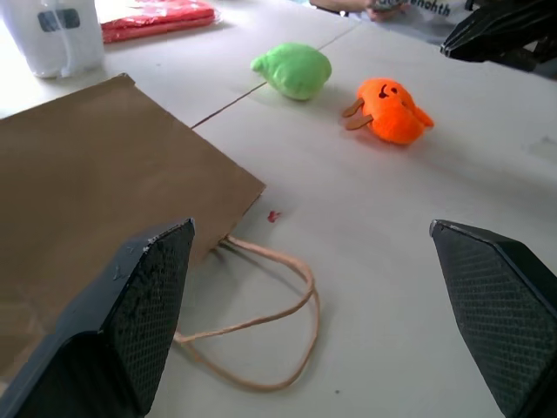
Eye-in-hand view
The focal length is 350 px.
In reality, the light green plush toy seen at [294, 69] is 0.074 meters wide.
